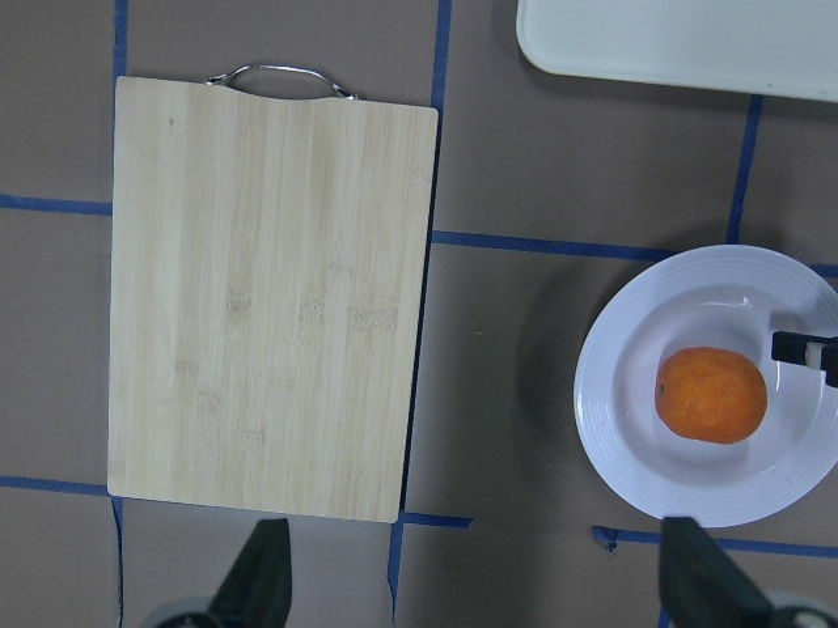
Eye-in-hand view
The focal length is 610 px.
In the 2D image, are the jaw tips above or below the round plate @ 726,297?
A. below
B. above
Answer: A. below
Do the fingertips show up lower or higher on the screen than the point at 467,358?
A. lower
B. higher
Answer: A. lower
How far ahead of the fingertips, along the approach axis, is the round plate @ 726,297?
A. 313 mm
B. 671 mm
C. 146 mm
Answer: A. 313 mm
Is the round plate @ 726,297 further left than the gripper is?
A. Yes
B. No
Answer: B. No
